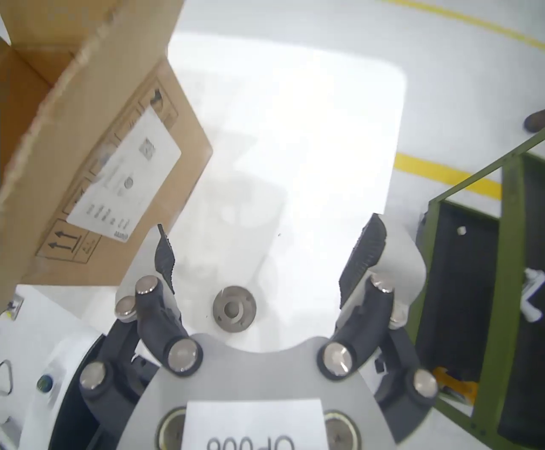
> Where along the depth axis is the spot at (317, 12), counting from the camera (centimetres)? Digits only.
131.2
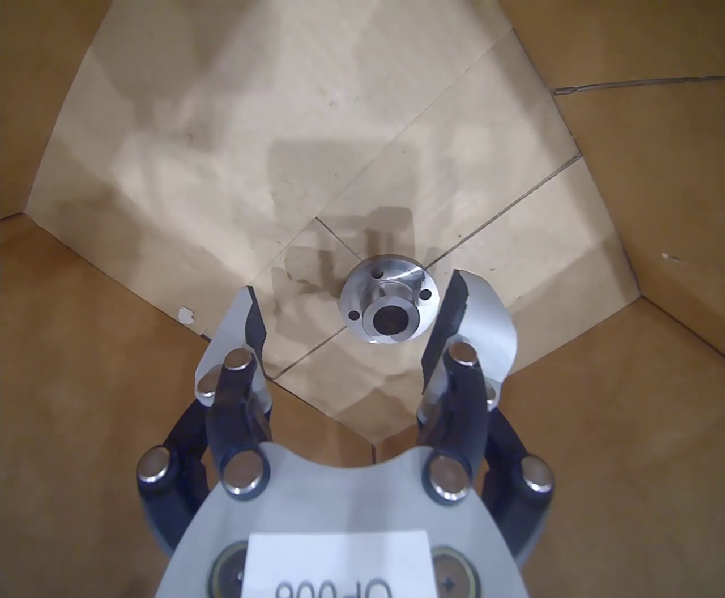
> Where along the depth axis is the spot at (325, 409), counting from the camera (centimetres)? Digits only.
21.0
